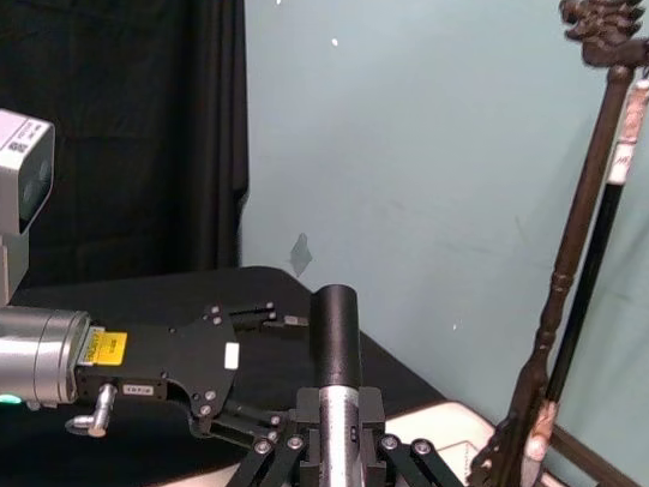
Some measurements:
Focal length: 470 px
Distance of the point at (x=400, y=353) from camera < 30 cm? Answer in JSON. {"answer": false}
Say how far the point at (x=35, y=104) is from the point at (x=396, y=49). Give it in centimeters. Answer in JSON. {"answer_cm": 55.2}
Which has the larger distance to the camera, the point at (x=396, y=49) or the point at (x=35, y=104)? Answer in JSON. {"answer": "point at (x=35, y=104)"}
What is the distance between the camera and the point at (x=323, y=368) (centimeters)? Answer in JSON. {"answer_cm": 16.2}
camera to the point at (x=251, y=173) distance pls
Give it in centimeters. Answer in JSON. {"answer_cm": 90.6}
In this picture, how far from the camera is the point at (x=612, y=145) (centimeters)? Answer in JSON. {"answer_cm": 26.3}
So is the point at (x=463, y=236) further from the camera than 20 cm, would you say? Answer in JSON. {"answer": true}
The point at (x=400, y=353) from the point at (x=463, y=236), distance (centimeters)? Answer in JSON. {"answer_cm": 17.8}
